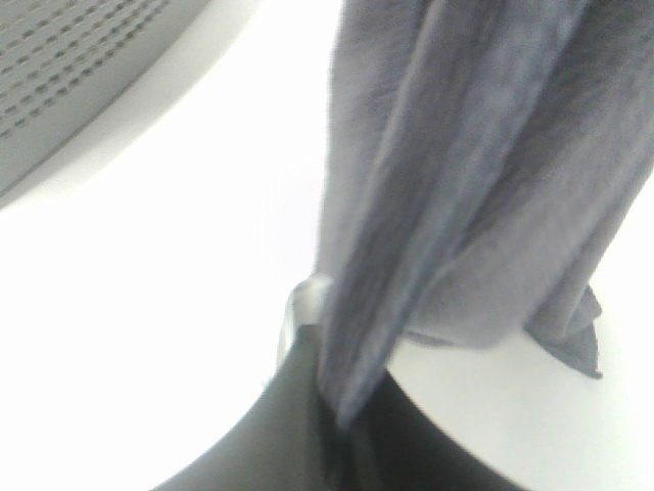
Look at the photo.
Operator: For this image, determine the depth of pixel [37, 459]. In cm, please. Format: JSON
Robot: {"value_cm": 21.7}
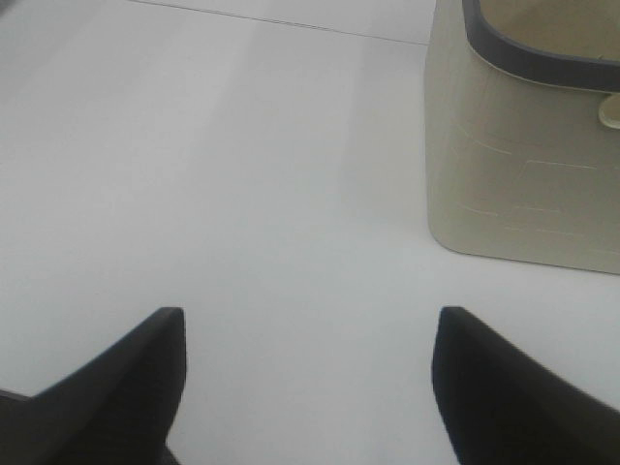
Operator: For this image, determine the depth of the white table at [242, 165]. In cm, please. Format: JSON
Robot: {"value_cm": 50.8}
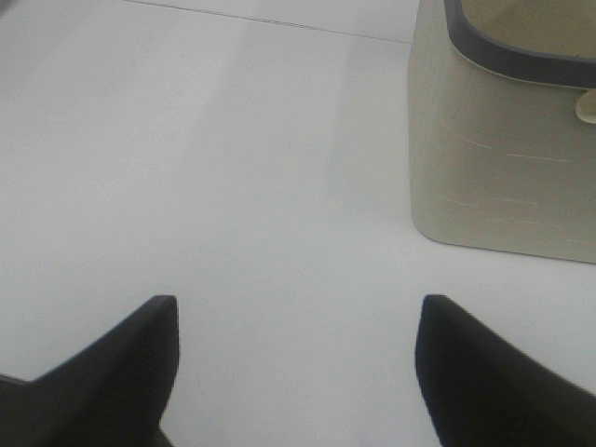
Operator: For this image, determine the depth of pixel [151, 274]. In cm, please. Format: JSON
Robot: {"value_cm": 40.9}
